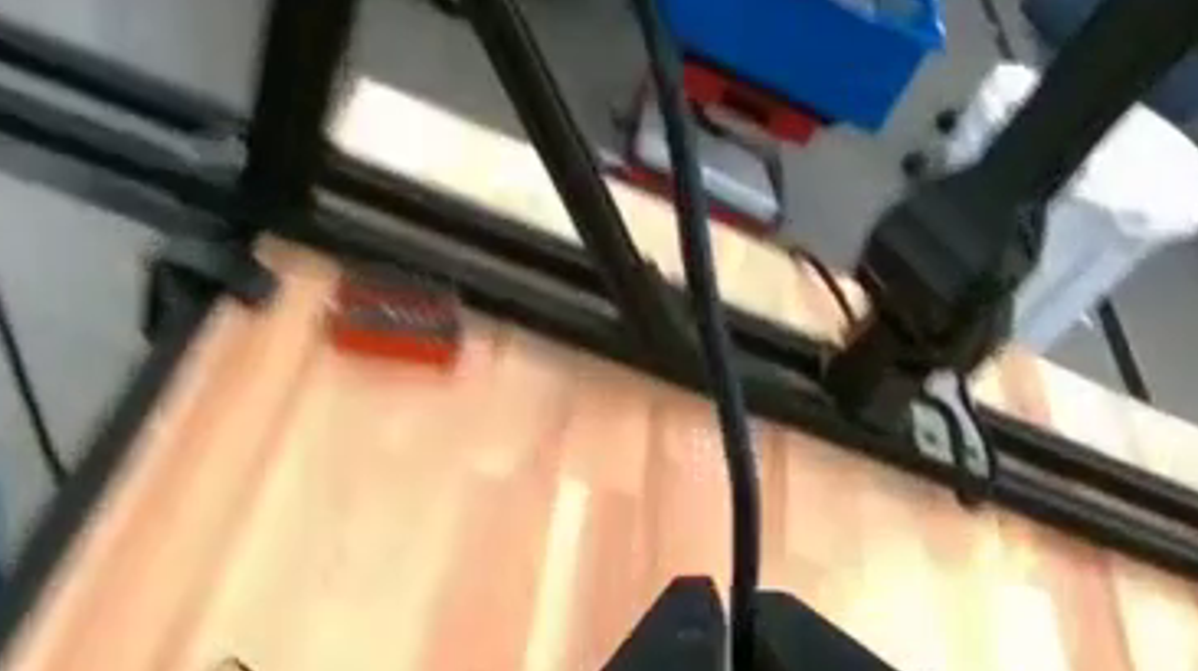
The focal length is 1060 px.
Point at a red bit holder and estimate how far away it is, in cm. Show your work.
Pixel: (394, 322)
Edges: (334, 304), (460, 326)
Apparent size = sqrt((460 - 334)^2 + (326 - 304)^2) = 128 px
Real size ≈ 6.4 cm
Distance from the camera = focal length * real size / apparent size = 1060 * 6.4 / 128 = 53.0 cm
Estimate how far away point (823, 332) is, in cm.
71.6
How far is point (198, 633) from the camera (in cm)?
41.0
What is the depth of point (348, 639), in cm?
43.3
